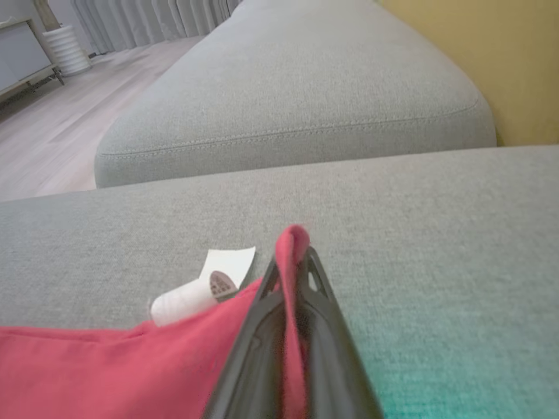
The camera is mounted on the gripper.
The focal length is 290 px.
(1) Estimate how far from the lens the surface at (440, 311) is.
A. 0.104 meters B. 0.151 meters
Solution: A. 0.104 meters
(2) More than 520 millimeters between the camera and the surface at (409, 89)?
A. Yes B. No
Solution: B. No
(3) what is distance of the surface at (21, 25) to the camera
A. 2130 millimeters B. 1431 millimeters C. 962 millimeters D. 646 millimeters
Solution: A. 2130 millimeters
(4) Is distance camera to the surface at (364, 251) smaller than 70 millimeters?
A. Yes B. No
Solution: B. No
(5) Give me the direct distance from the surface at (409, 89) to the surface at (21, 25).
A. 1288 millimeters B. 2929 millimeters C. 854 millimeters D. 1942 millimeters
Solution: B. 2929 millimeters
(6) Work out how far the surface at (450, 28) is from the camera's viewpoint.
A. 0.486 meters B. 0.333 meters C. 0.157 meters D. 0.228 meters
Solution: A. 0.486 meters
